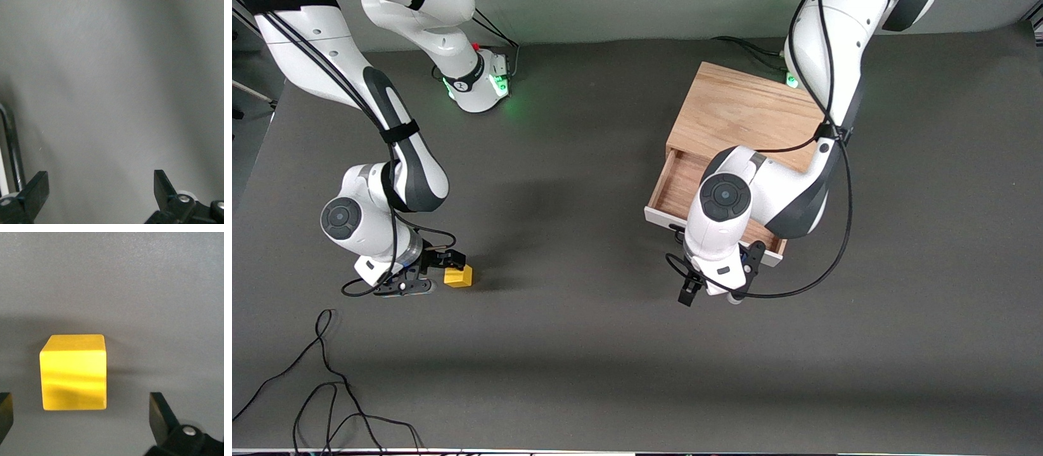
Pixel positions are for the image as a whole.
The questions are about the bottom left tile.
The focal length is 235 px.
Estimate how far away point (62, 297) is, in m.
0.216
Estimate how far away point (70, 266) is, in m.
0.212
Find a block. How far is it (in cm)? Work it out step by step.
Location: (74, 372)
Opposite edges: (40, 373), (106, 371)
Apparent size = sqrt((106 - 40)**2 + (373 - 371)**2) = 66 px
True size ~ 4.9 cm
Distance = focal length * true size / apparent size = 235 * 4.9 / 66 = 17.4 cm
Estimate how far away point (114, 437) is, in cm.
24.0
